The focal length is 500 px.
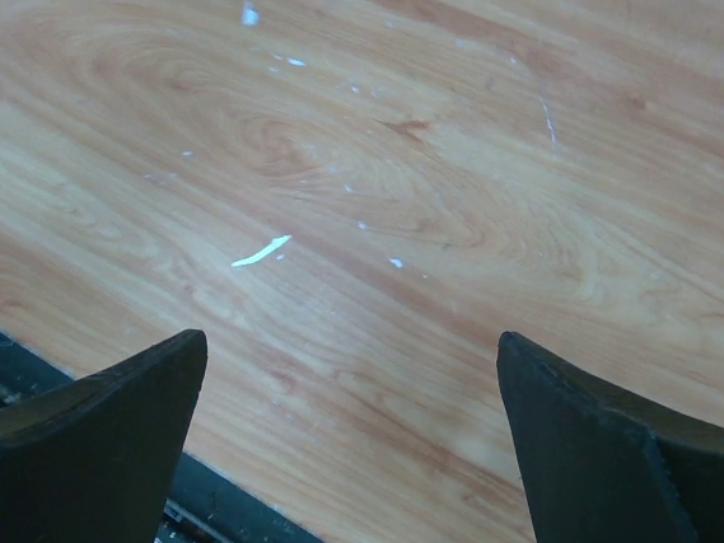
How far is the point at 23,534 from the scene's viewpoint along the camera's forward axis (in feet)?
0.239

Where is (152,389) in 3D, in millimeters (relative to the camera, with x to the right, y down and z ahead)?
(-49, 28, 115)

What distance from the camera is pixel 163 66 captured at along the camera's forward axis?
288 millimetres

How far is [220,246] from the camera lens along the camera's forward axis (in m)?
0.266

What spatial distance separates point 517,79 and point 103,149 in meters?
0.232

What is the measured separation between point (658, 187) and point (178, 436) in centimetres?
23.0

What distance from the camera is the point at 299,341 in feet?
0.825

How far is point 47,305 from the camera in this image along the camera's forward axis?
28.0 cm

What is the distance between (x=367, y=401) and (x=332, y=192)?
108mm

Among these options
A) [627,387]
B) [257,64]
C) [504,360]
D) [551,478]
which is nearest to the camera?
[551,478]

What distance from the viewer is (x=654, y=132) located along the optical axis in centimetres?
23.5

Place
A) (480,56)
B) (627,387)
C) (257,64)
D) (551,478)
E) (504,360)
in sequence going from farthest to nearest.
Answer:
(257,64) > (480,56) > (627,387) > (504,360) > (551,478)

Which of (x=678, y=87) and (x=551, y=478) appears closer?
(x=551, y=478)

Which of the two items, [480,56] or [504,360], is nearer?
[504,360]

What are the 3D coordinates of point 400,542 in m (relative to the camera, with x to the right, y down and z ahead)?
(0.018, 0.128, 0.230)

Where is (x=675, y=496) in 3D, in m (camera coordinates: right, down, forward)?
(0.041, 0.030, 0.063)

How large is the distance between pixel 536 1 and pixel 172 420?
10.18 inches

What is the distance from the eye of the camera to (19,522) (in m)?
0.072

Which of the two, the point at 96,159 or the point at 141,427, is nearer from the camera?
the point at 141,427

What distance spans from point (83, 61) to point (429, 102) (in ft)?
0.687

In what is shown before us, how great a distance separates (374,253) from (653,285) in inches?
5.19

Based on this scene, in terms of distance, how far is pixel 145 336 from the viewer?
26.7cm

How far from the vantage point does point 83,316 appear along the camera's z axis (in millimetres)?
275
